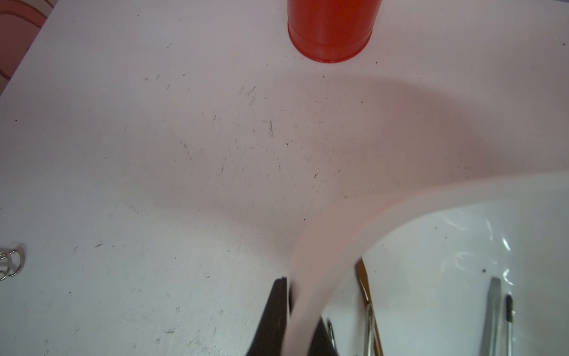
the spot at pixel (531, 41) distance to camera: 205 mm
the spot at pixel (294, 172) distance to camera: 192 mm
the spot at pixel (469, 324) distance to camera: 152 mm
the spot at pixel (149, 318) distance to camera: 174 mm
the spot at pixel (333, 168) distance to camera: 190 mm
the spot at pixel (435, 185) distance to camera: 180 mm
